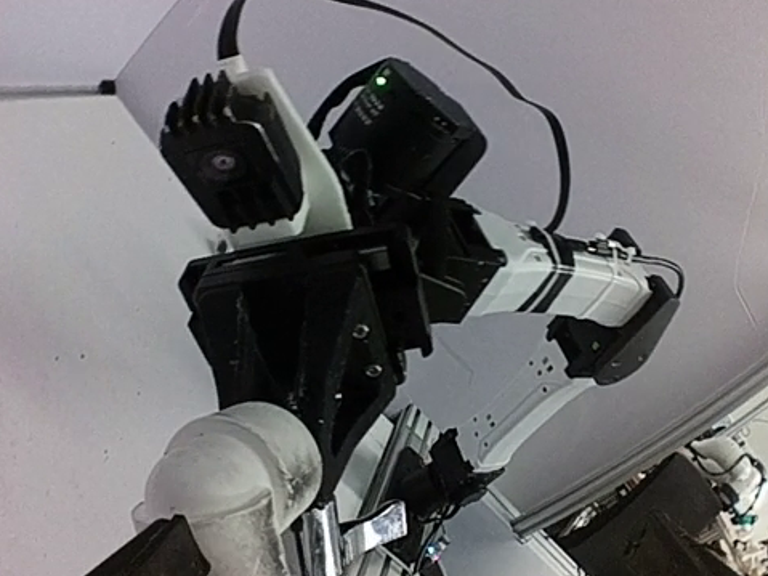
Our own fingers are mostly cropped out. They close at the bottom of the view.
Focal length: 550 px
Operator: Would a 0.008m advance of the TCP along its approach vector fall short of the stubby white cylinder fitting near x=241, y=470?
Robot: Yep.
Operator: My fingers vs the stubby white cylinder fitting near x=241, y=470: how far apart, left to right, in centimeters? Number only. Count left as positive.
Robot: +3.9
